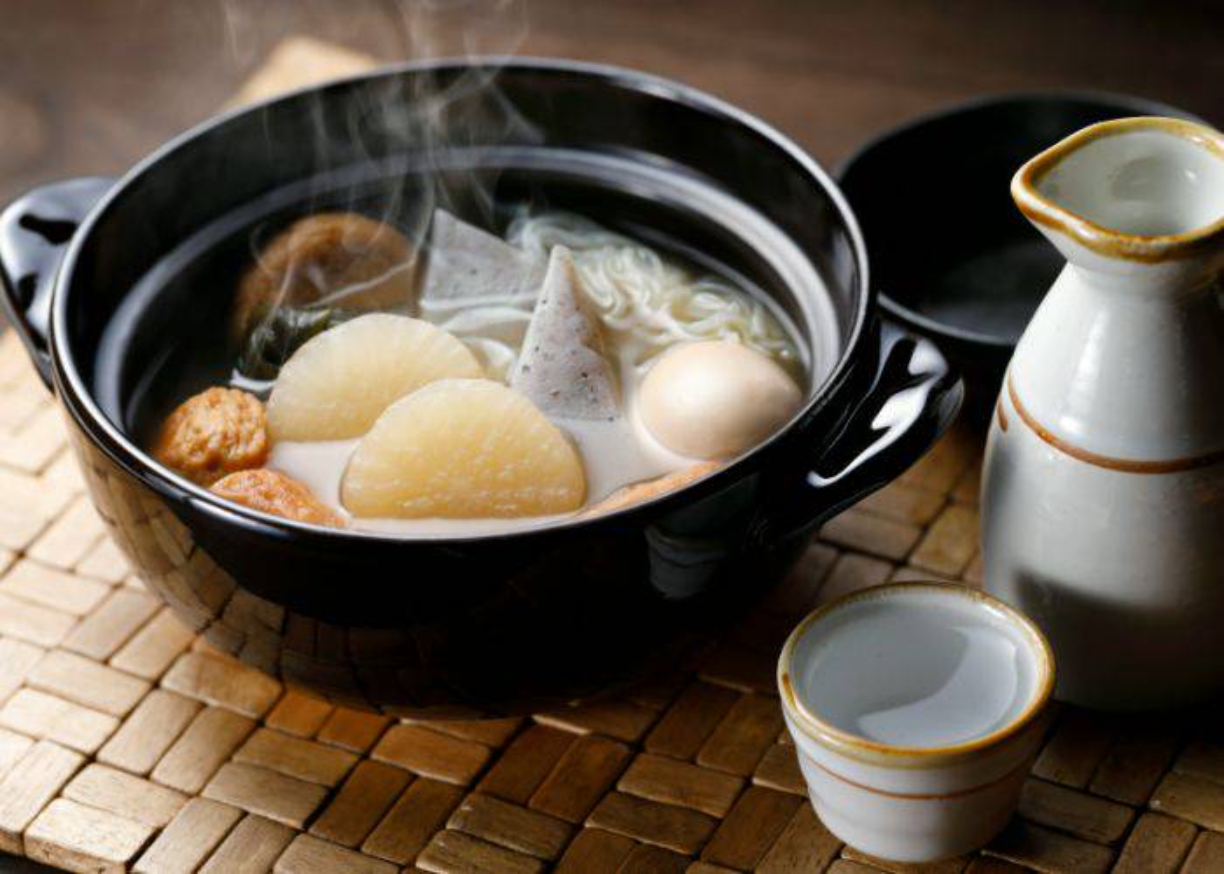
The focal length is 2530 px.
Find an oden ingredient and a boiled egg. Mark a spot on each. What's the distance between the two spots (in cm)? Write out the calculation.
Oden ingredient: pixel (464, 458), depth: about 68.2 cm
Boiled egg: pixel (716, 399), depth: about 71.2 cm
Gap across the image: about 7.1 cm
Depth gap = 71.2 - 68.2 = 3.0 cm
Distance = sqrt(gap across the image^2 + depth gap^2) = sqrt(7.1^2 + 3.0^2) = 7.7 cm
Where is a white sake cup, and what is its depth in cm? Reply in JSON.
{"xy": [915, 715], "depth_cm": 65.7}
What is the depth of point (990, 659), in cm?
66.5
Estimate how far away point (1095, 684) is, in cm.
69.0
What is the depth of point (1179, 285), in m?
0.637
